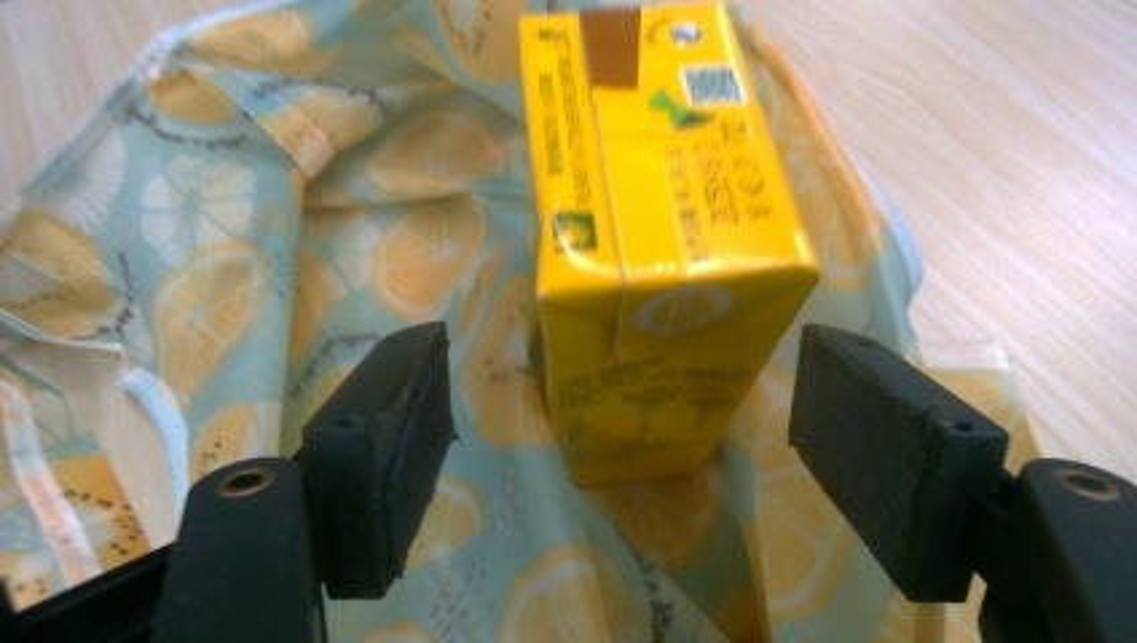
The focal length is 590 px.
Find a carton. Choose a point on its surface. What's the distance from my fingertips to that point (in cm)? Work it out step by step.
Where the fingertips would meet: pixel (613, 355), depth ≈ 11.2 cm
Carton: pixel (677, 263), depth ≈ 8.4 cm
Forward = object depth − fingertip depth = 8.4 − 11.2 = -2.8 cm
Right of the fingertips ≈ 0.7 cm
Down from the fingertips ≈ -1.5 cm
Straight-line distance = √(forward² + right² + down²) = √((-2.8)² + 0.7² + (-1.5)²) = 3.3 cm
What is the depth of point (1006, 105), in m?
0.259
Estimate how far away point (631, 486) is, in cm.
17.2
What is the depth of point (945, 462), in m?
0.066
